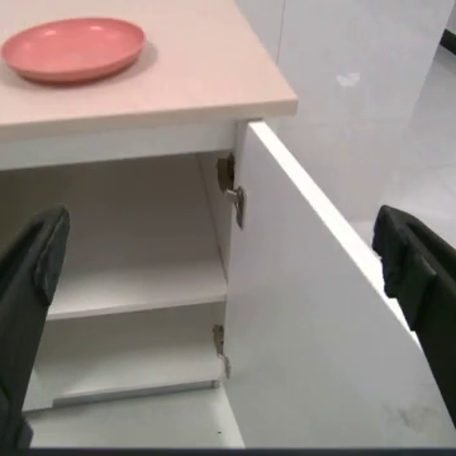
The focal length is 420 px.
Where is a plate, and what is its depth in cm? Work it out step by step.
Location: (72, 48)
Edges: (0, 51), (142, 51)
Span in the image = 142 - 0 = 142 px
Physical span ≈ 16.7 cm
Distance from the camera = focal length · physical span / span in the image = 420 · 16.7 / 142 = 49.4 cm
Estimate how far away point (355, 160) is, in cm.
123.8
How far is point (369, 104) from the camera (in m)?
1.11
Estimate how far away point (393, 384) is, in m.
0.28
